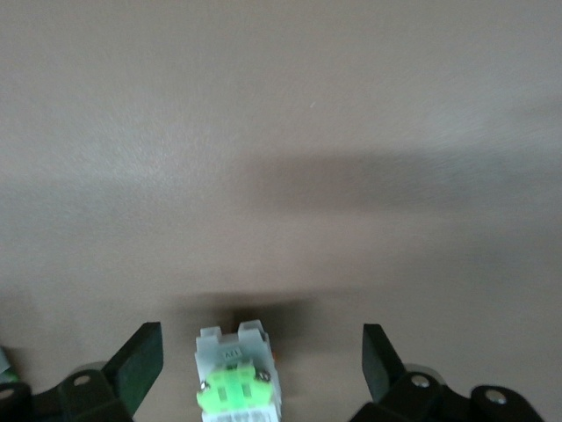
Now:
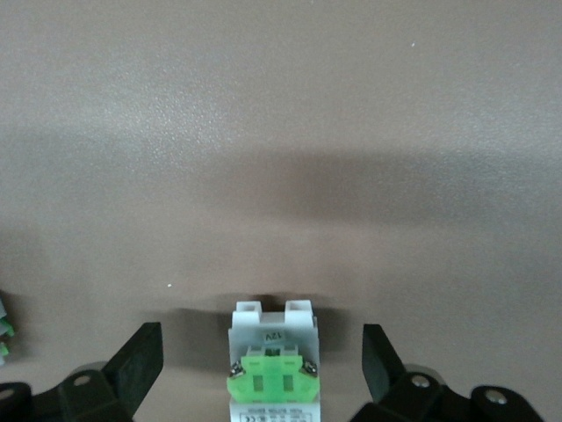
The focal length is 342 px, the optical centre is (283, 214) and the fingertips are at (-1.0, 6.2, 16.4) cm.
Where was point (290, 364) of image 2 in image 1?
[246, 375]
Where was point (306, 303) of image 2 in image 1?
[256, 323]
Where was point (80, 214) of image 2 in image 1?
[64, 273]
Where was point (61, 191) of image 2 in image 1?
[46, 256]
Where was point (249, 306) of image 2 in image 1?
[209, 331]
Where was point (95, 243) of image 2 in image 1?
[79, 295]
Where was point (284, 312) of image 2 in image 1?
[237, 333]
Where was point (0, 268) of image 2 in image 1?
[2, 327]
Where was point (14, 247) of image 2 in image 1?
[11, 308]
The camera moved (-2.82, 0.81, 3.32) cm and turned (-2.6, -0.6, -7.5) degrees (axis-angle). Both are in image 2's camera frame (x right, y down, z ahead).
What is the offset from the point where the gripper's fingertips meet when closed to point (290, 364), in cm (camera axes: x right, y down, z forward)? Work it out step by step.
Match in image 1: (246, 375)
Lens distortion: small
Corrected for the turn = (246, 375) rotated by (2.6, 0.6, 7.5) degrees = (231, 350)
Shift in x = 231 - 290 = -59 px
Pixels from centre = 231 - 283 = -52 px
Depth = (focal length * move right - pixels from centre * move ahead) / shift = (342 * (-2.82) - (-52) * 3.32) / (-59) = (-964.44 - (-172.64)) / (-59) = -791.8 / (-59) = 13.4 cm
Right of the camera = (x - centre x) * depth / focal length = (290 - 283) * 13.4 / 342 = 0.3 cm
Down from the camera = (y - centre y) * depth / focal length = (364 - 214) * 13.4 / 342 = 5.9 cm
From the fingertips = (right, down, depth) - fingertips = (0.3, 5.9, 13.4) - (-1.0, 6.2, 16.4) = (1.3, -0.3, -3.0) cm
Between the fingers? maybe
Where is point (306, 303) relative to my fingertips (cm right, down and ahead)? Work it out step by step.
Match in image 1: (256, 323)
Lens distortion: small
Corrected for the turn = (256, 323) rotated by (2.6, 0.6, 7.5) degrees = (247, 302)
Shift in x = 247 - 306 = -59 px
Pixels from centre = 247 - 283 = -36 px
Depth = (focal length * move right - pixels from centre * move ahead) / shift = (342 * (-2.82) - (-36) * 3.32) / (-59) = (-964.44 - (-119.52)) / (-59) = -844.92 / (-59) = 14.3 cm
Right of the camera = (x - centre x) * depth / focal length = (306 - 283) * 14.3 / 342 = 1.0 cm
Down from the camera = (y - centre y) * depth / focal length = (303 - 214) * 14.3 / 342 = 3.7 cm
From the fingertips = (right, down, depth) - fingertips = (1.0, 3.7, 14.3) - (-1.0, 6.2, 16.4) = (2.0, -2.5, -2.1) cm
Between the fingers? no
